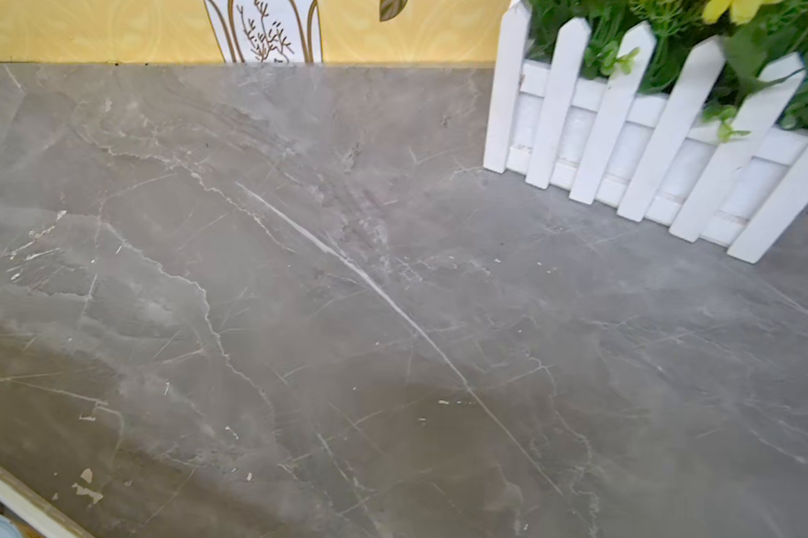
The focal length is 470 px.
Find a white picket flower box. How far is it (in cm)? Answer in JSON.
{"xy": [618, 145], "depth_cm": 32.3}
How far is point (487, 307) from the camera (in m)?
0.332
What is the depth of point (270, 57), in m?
0.541
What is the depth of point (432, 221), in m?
0.378
